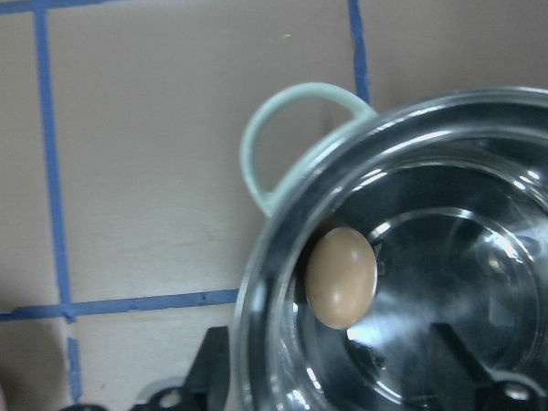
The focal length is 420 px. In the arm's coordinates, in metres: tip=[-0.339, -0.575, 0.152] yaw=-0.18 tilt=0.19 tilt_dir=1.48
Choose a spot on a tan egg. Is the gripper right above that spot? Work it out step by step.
Tan egg: pixel (342, 268)
Spot straight below the gripper: (320, 304)
Error right in the image ≈ 0.013 m
Error up in the image ≈ 0.020 m
Image right, in the arm's axes = (cos(yaw), sin(yaw)) = (cos(-0.18), sin(-0.18)) = (0.984, -0.179)
Image up, in the arm's axes = (-sin(yaw), cos(yaw)) = (0.179, 0.984)
Move = error right × image right + error up × image up = 0.013 × (0.984, -0.179) + 0.020 × (0.179, 0.984) = (0.016, 0.017) m
Target = tip + move = (-0.339, -0.575) + (0.016, 0.017) = (-0.323, -0.558) m
Length of the move = √(0.016² + 0.017²) = 0.023 m
Lined up (within 0.02 m)? 0.023 ≥ 0.02, so no
